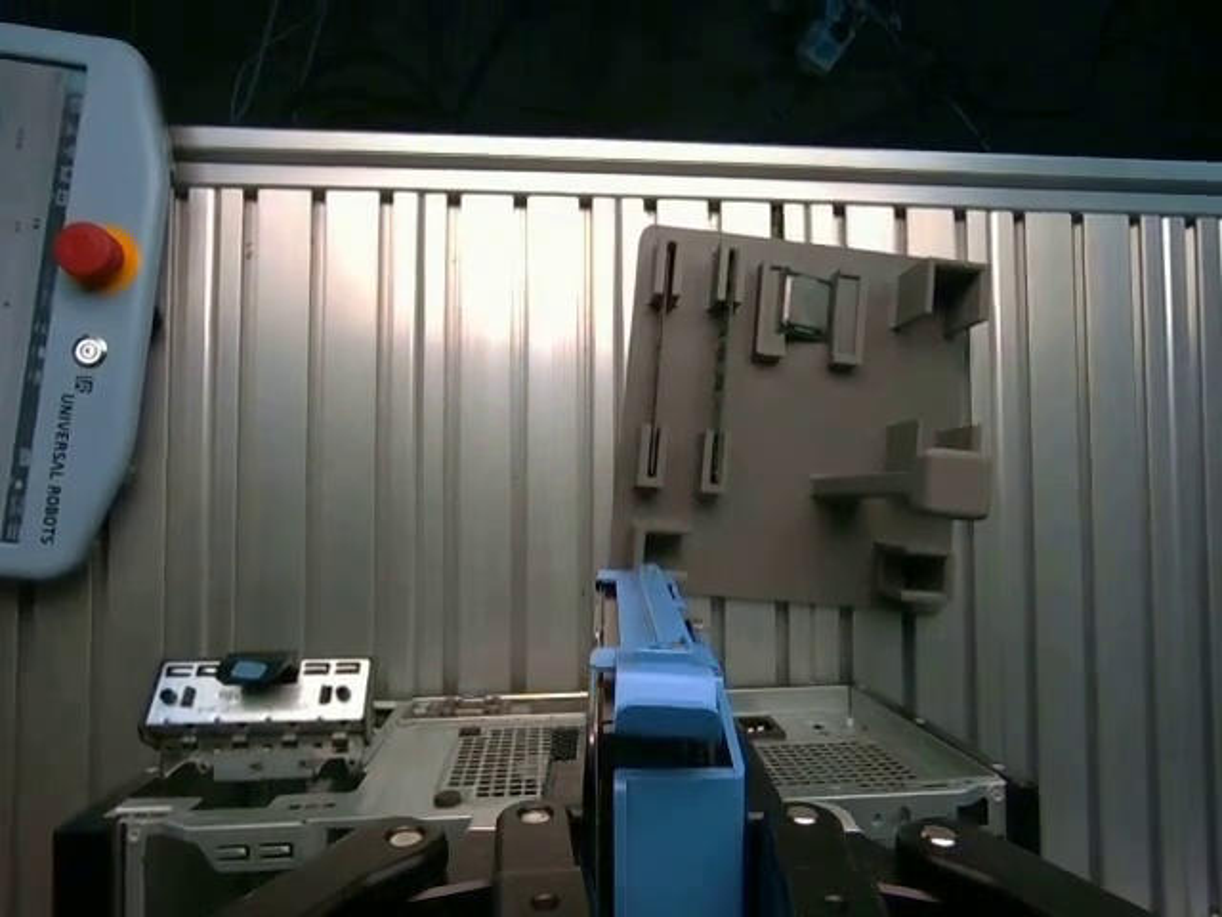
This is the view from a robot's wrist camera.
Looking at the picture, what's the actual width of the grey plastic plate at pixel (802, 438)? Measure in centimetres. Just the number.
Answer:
20.8
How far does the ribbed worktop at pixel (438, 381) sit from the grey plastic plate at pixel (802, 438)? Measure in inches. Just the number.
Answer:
8.7
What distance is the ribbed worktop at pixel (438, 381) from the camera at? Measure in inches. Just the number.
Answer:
17.7
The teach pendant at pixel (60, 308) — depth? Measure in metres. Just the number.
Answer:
0.400
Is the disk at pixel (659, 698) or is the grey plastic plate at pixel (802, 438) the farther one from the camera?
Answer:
grey plastic plate
